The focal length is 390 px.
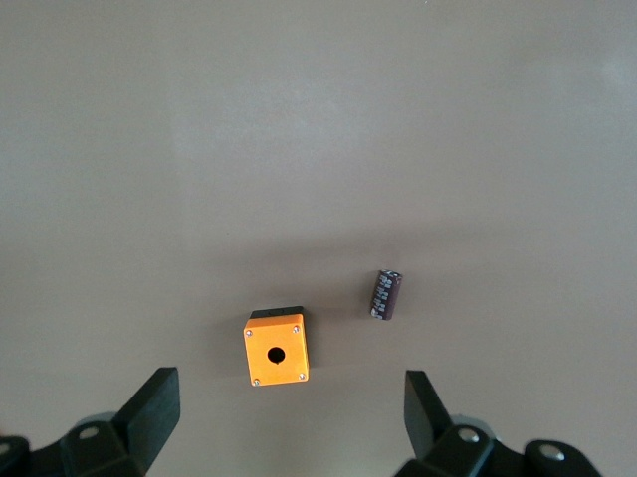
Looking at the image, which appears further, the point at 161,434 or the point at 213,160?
the point at 213,160

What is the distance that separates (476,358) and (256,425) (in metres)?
0.332

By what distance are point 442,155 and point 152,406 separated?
1.489ft

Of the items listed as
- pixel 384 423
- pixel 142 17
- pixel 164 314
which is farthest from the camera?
pixel 384 423

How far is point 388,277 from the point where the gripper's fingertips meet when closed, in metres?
0.350

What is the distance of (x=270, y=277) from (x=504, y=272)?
1.042 ft

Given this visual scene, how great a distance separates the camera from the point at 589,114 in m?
0.485

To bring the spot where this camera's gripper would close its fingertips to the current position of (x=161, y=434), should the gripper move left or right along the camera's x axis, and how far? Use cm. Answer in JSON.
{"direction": "left", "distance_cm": 4.4}

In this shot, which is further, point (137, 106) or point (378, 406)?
point (378, 406)

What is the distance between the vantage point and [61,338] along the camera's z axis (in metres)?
0.532

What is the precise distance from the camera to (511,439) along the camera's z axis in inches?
22.41

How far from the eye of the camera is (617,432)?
569mm

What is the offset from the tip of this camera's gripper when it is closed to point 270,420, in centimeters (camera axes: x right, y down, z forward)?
(-6.3, 20.5, 39.6)

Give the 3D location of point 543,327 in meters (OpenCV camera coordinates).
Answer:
(0.313, 0.123, 0.537)

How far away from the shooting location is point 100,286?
0.519 m

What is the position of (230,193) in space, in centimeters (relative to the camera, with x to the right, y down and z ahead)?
(-11.7, -6.1, 49.9)

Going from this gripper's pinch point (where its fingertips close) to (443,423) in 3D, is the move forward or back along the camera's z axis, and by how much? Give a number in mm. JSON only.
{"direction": "back", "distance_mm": 50}

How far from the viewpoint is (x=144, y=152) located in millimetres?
488

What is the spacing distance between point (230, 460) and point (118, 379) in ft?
0.667

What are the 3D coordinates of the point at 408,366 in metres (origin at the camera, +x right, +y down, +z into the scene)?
(0.124, 0.180, 0.546)

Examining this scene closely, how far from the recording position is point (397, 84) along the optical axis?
477mm

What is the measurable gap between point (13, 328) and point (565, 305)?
0.768 m

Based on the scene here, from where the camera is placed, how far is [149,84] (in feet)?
1.553

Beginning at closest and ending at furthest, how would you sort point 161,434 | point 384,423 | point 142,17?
point 161,434
point 142,17
point 384,423

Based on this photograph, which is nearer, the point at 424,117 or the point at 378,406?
the point at 424,117

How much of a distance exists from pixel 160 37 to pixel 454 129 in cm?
38.0

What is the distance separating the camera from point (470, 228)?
51.0 centimetres
